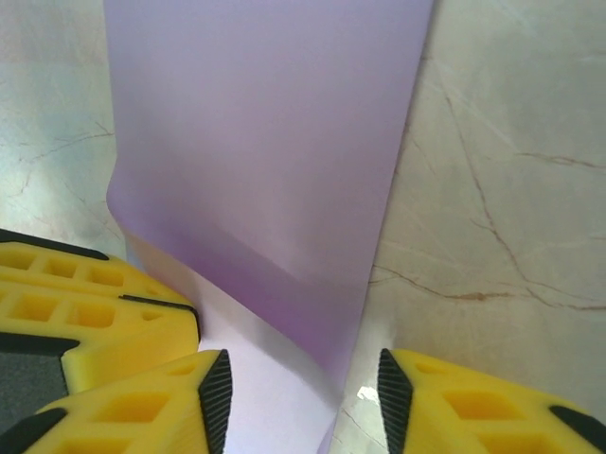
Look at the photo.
Question: Point 575,135: less than 3.2 cm from camera? (yes/no)
Answer: No.

Question: How far do you reckon point 520,277 is from point 575,135?
Answer: 2.8 cm.

Question: How far back from the lens is point 520,277?
Answer: 7.3 cm.

Question: Check if point 560,139 is closer to camera than point 364,289. (yes/no)
Answer: Yes.

Question: whats closer to the camera point 523,223 or point 80,309
Answer: Point 523,223.

